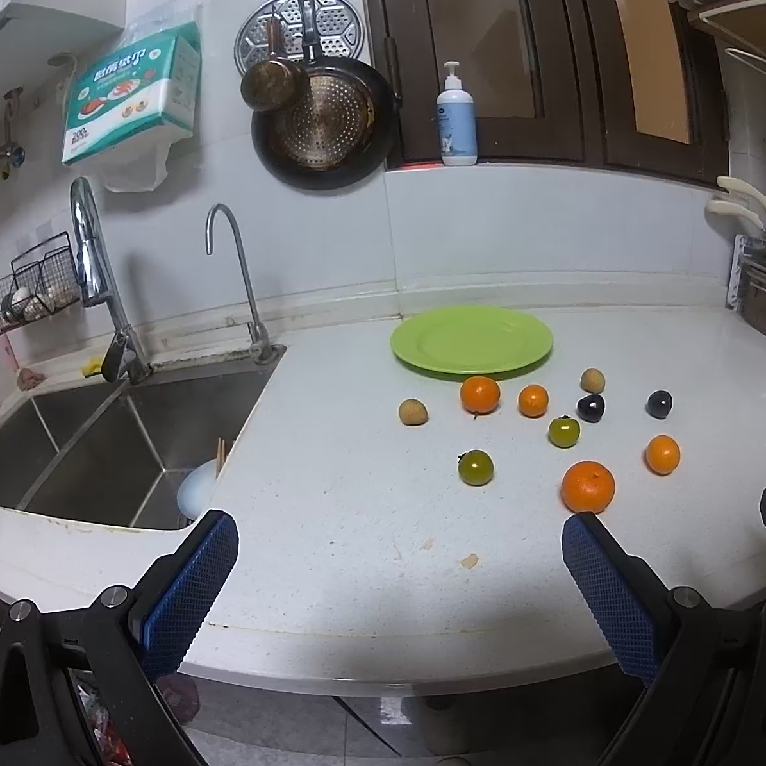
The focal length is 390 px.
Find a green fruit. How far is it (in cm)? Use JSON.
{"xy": [474, 465], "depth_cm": 30.0}
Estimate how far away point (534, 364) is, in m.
0.470
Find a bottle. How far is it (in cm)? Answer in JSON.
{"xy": [456, 106], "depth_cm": 47.5}
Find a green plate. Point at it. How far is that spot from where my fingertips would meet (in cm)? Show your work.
Where the fingertips would meet: at (399, 504), depth ~ 13.1 cm
Green plate: at (463, 338), depth ~ 54.1 cm
Ahead = object depth - fingertip depth = 54.1 - 13.1 = 41.0 cm
Right of the fingertips ~ 8.9 cm
Down from the fingertips ~ -12.2 cm
Total distance = sqrt(ahead**2 + right**2 + down**2) = sqrt(41.0**2 + 8.9**2 + (-12.2)**2) = 43.7 cm
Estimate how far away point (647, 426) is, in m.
0.340
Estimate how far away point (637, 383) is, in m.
0.409
